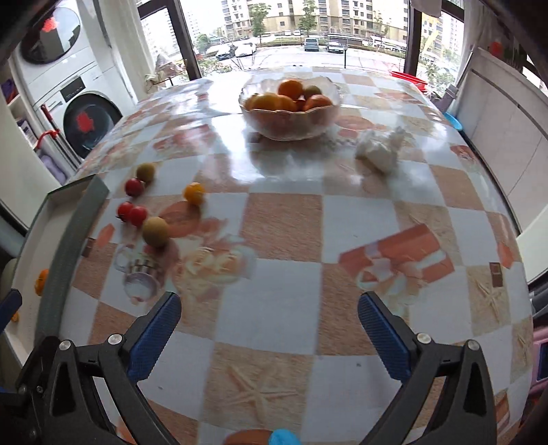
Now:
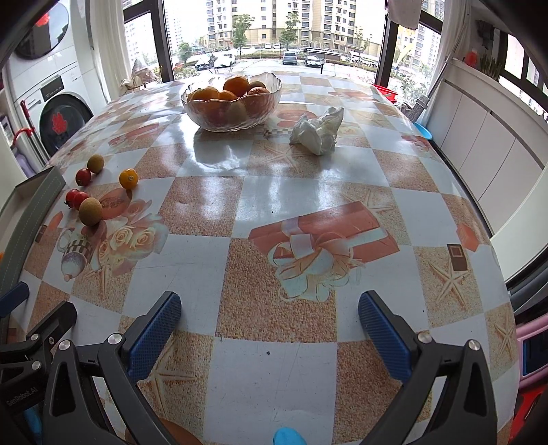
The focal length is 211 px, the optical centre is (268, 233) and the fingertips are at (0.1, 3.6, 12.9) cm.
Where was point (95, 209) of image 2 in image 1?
[163, 229]
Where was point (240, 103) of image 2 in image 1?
[306, 115]
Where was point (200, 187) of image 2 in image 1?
[279, 206]
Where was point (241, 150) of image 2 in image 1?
[309, 163]
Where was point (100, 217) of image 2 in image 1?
[167, 235]
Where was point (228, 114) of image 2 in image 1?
[293, 125]
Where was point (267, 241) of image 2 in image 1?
[354, 266]
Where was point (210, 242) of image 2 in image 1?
[301, 267]
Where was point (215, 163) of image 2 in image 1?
[286, 177]
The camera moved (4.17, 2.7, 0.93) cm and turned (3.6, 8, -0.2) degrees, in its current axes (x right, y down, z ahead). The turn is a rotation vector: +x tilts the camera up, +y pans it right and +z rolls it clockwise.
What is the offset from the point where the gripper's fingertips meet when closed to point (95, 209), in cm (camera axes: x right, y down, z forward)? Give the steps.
In image 1: (163, 229)
Lens distortion: too large to triangulate
Depth ≈ 13.9 cm
Right of the camera ≈ -15.4 cm
Down from the camera ≈ -2.2 cm
Offset = (right, down, depth) - fingertips = (-15.4, -2.2, 13.9) - (0.1, 3.6, 12.9) = (-15.5, -5.8, 1.0) cm
If I closed now, would that point be between the fingertips? no
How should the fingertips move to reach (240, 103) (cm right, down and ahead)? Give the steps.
In image 1: (306, 115)
Lens distortion: too large to triangulate
Depth ≈ 17.8 cm
Right of the camera ≈ -2.8 cm
Down from the camera ≈ -12.9 cm
Offset = (right, down, depth) - fingertips = (-2.8, -12.9, 17.8) - (0.1, 3.6, 12.9) = (-2.9, -16.5, 4.9) cm
If I closed now, would that point be between the fingertips? no
